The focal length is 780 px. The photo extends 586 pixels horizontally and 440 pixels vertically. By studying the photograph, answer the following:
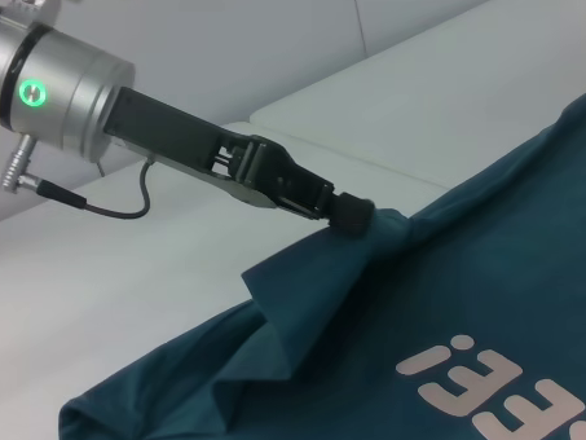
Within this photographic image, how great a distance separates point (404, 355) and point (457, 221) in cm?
15.7

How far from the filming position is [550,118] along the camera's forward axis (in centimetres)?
72.5

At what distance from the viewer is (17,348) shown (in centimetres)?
60.4

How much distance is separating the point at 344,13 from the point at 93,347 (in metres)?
0.603

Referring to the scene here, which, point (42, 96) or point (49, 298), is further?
point (49, 298)

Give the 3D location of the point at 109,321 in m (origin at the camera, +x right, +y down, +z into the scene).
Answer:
(-0.140, 0.077, 0.604)

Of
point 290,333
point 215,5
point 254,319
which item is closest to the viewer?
point 290,333

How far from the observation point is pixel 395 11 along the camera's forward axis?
41.45 inches

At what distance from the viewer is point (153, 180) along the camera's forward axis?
83.9cm

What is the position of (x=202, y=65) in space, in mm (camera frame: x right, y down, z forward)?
(-108, -184, 928)

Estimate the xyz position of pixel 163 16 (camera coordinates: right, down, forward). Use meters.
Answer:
(-0.146, -0.231, 0.886)

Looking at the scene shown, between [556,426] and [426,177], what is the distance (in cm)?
31.7

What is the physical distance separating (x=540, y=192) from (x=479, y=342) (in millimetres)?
185

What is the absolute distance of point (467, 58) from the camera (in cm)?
92.9

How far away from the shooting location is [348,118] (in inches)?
33.63

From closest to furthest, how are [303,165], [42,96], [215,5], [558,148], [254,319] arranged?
1. [42,96]
2. [254,319]
3. [558,148]
4. [303,165]
5. [215,5]

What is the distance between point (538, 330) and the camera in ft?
1.533

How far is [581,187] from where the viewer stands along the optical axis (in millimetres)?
598

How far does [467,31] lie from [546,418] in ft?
2.344

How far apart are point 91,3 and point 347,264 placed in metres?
0.511

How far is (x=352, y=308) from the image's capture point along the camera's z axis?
529 mm

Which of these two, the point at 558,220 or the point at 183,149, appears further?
the point at 558,220

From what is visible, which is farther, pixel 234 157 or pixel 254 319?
pixel 254 319
